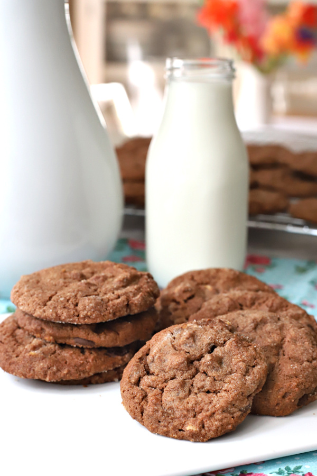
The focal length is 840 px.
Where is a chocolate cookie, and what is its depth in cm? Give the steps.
Position in the image: (85, 292)
Edge pixels: (11, 295), (158, 289)
Size in pixels = √((158 - 11)² + (295 - 289)²) = 147 px
True size ≈ 7.8 cm
Distance from the camera = focal length × true size / size in pixels = 840 × 7.8 / 147 = 44.6 cm
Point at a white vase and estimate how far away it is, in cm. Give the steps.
Position in the image: (252, 97)
Edge pixels: (251, 64), (254, 128)
Size in pixels = √((254 - 251)² + (128 - 64)²) = 64 px
True size ≈ 8.5 cm
Distance from the camera = focal length × true size / size in pixels = 840 × 8.5 / 64 = 111.6 cm
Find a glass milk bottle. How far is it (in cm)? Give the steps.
Position in the image: (196, 174)
Edge pixels: (191, 269), (204, 58)
Size in pixels = √((204 - 191)² + (269 - 58)²) = 211 px
True size ≈ 13.7 cm
Distance from the camera = focal length × true size / size in pixels = 840 × 13.7 / 211 = 54.5 cm
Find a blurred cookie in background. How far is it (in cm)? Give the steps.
Position in the image: (266, 201)
Edge pixels: (249, 201), (288, 202)
Size in pixels = √((288 - 249)² + (202 - 201)²) = 39 px
True size ≈ 2.9 cm
Distance from the camera = focal length × true size / size in pixels = 840 × 2.9 / 39 = 62.5 cm
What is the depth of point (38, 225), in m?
0.523
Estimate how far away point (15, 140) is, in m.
0.517
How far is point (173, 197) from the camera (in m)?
0.547
